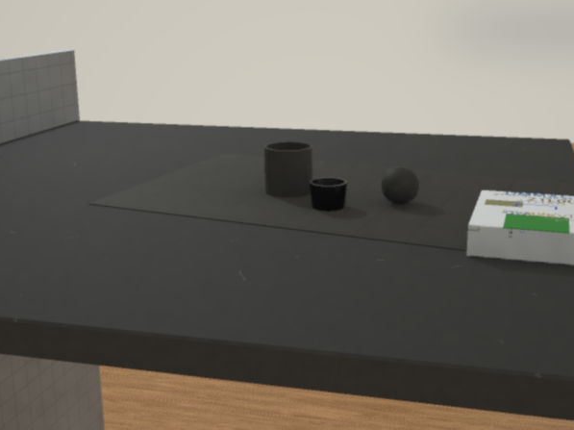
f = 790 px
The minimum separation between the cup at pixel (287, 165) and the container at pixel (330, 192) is 3.2 cm.
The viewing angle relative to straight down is 74 degrees.
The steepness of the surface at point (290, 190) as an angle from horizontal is 90 degrees.
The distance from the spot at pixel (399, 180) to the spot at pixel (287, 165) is 12.5 cm.
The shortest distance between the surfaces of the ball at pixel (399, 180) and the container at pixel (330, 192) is 3.8 cm.
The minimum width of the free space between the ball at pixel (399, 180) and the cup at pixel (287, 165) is 8.3 cm.
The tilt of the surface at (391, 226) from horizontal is 0 degrees.
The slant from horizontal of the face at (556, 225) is 0 degrees.
